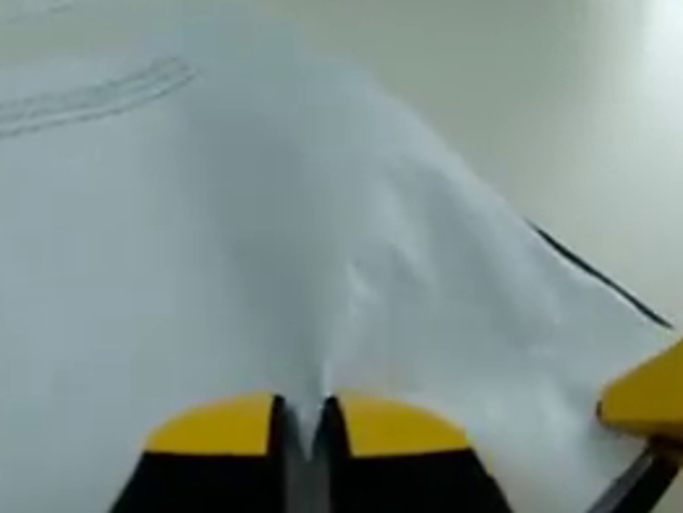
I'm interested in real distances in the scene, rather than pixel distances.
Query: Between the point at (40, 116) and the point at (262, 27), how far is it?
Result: Estimated: 156 millimeters.
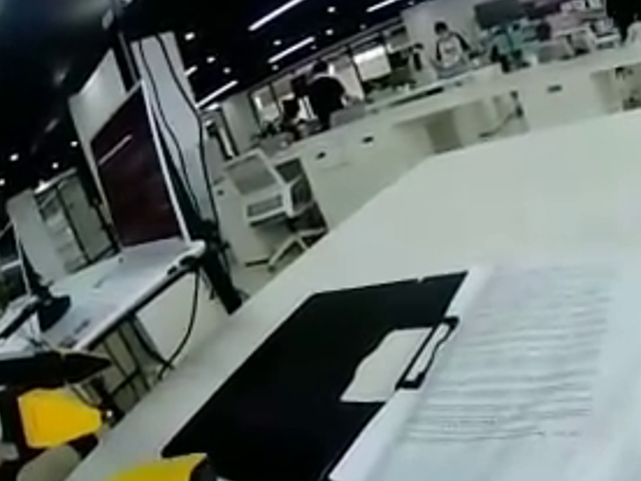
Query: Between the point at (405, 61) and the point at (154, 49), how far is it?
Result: Estimated: 3043 millimeters.
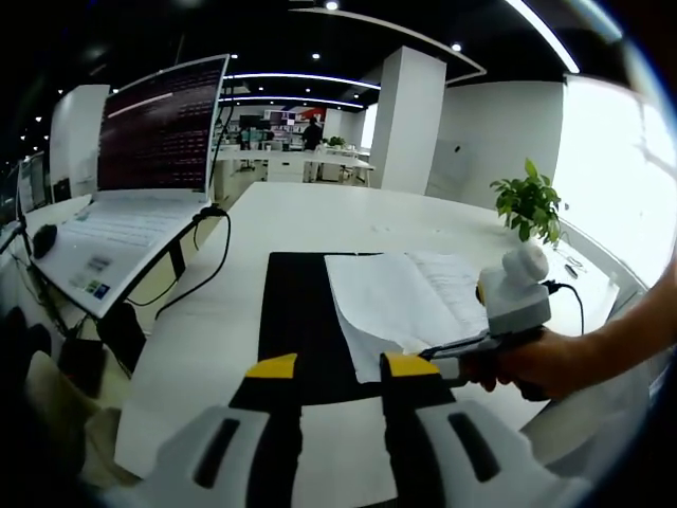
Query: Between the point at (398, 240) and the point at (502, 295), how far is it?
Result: Estimated: 449 millimeters.
